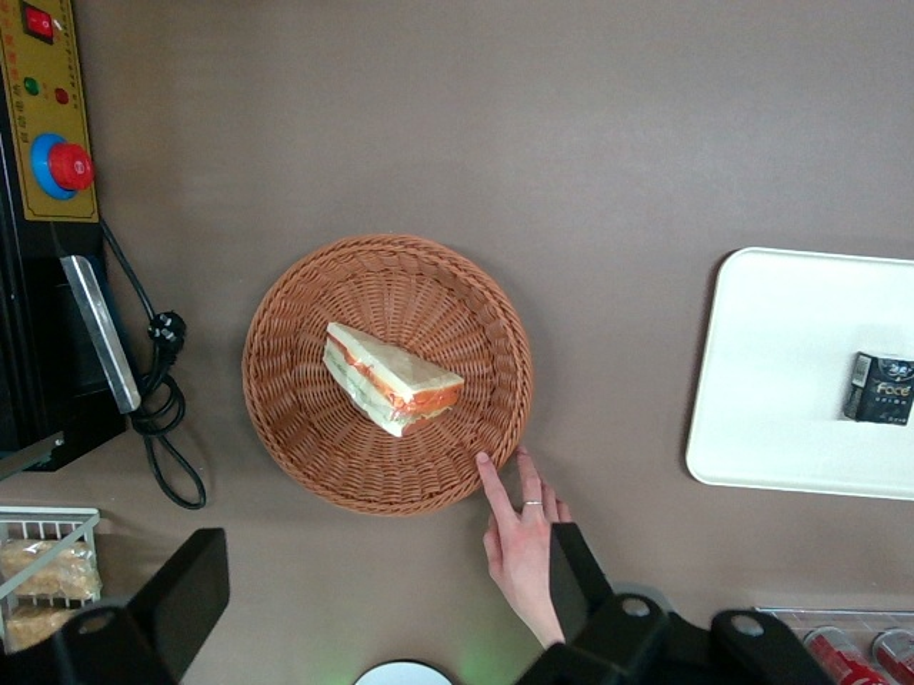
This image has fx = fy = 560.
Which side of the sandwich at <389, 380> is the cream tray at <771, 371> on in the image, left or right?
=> Right.
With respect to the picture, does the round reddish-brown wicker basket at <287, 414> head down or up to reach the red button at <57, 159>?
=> Up.
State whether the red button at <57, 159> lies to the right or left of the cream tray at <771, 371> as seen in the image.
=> Left.
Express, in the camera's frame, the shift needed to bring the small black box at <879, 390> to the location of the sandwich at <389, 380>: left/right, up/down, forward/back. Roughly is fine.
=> Left: 50 cm, up: 2 cm, back: 8 cm.
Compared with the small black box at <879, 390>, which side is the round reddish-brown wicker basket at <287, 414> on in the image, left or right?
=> Left.
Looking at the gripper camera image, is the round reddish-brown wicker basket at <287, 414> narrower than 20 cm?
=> No.
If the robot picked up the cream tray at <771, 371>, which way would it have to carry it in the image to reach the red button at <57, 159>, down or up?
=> Up.
